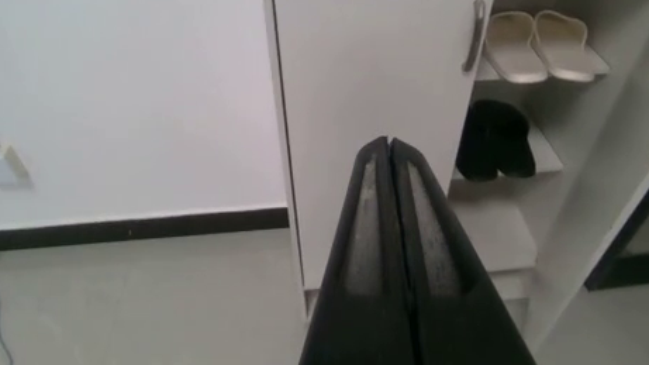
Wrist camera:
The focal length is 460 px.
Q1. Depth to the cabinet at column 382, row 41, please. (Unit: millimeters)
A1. 566 millimeters

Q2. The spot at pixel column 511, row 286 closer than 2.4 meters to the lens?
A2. Yes

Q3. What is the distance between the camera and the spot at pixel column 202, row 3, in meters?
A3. 0.817 meters

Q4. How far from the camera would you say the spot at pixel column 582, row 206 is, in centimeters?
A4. 84.5 centimeters

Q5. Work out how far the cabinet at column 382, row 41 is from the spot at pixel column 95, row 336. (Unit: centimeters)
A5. 94.7 centimeters

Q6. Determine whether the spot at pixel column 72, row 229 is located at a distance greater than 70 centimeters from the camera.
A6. Yes

